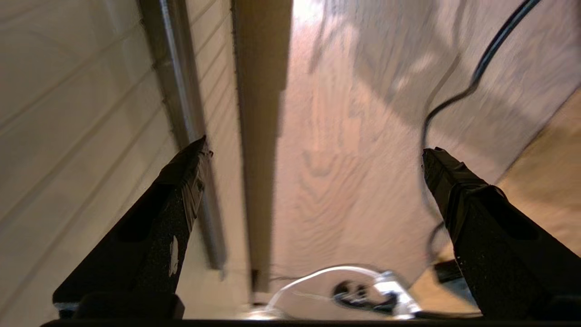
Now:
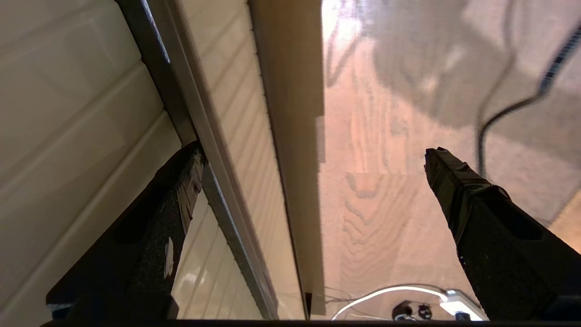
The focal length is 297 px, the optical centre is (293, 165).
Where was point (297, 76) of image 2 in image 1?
[267, 46]
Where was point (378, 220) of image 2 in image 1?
[329, 199]
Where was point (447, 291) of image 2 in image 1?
[383, 272]
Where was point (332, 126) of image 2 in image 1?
[295, 101]
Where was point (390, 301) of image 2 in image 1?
[331, 280]
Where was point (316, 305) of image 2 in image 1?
[261, 283]
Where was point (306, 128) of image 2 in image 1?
[270, 100]
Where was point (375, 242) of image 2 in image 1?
[323, 221]
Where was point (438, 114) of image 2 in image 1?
[392, 101]
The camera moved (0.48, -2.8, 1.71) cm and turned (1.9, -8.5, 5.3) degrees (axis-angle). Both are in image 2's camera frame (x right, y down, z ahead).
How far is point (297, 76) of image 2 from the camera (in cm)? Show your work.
Match in image 1: (267, 46)
Lens distortion: small
With the camera's turn undone = (267, 46) rotated by (-1.9, 8.5, -5.3) degrees = (301, 59)
Shift in y = 59 - 76 = -17 px
Pixels from centre = 59 - 165 = -106 px
Depth = (focal length * move down - pixels from centre * move ahead) / shift = (297 * (-2.8) - (-106) * 1.71) / (-17) = (-831.6 - (-181.26)) / (-17) = -650.34 / (-17) = 38.3 cm
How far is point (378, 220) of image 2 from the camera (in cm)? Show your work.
Match in image 1: (329, 199)
Lens distortion: small
With the camera's turn undone = (329, 199) rotated by (-1.9, 8.5, -5.3) degrees = (379, 205)
Shift in y = 205 - 220 = -15 px
Pixels from centre = 205 - 165 = 40 px
Depth = (focal length * move down - pixels from centre * move ahead) / shift = (297 * (-2.8) - 40 * 1.71) / (-15) = (-831.6 - 68.4) / (-15) = -900 / (-15) = 60.0 cm
